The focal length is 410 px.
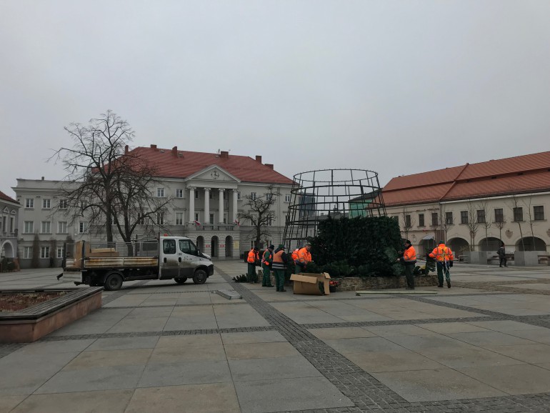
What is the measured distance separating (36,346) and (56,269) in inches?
2031

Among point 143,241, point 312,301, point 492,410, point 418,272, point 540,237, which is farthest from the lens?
point 540,237

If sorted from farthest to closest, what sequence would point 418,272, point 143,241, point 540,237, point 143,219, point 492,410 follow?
1. point 540,237
2. point 143,219
3. point 143,241
4. point 418,272
5. point 492,410

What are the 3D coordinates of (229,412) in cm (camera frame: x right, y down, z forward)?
(-46, 208, 414)

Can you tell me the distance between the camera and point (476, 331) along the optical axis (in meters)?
7.71

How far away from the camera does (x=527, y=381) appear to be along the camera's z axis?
492 cm

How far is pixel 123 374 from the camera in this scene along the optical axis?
213 inches

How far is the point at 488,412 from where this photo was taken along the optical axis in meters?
4.07

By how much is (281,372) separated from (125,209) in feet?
93.6

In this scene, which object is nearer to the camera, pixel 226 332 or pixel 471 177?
pixel 226 332

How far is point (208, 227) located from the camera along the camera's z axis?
70.6 m

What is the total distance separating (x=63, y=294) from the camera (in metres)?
10.6

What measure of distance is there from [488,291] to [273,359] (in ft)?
37.2

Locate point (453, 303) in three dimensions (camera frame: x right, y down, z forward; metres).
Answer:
(5.04, 2.73, 11.57)

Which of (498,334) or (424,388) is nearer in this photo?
(424,388)

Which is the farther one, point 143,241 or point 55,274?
point 55,274

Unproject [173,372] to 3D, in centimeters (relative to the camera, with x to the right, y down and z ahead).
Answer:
(-135, 221, 547)

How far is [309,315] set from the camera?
994cm

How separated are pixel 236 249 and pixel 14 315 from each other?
64423mm

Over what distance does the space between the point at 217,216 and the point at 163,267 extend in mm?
57479

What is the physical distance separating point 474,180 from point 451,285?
48815mm

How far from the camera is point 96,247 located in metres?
18.9

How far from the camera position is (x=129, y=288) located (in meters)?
19.3
